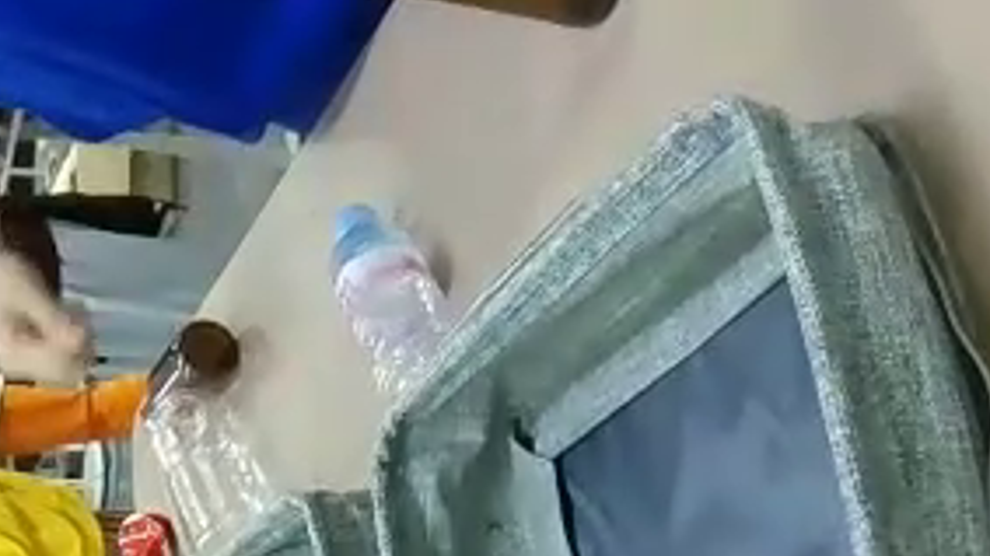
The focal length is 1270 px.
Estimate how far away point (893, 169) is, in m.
0.390
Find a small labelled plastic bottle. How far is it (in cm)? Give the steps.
Position in the image: (383, 278)
Edge pixels: (348, 314), (431, 275)
Size in pixels = √((431 - 348)² + (314 - 275)²) = 92 px
Physical size ≈ 5.0 cm
Depth = focal length · physical size / size in pixels = 1270 · 5.0 / 92 = 69.0 cm
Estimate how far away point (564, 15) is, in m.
0.564
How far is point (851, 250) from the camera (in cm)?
34.3
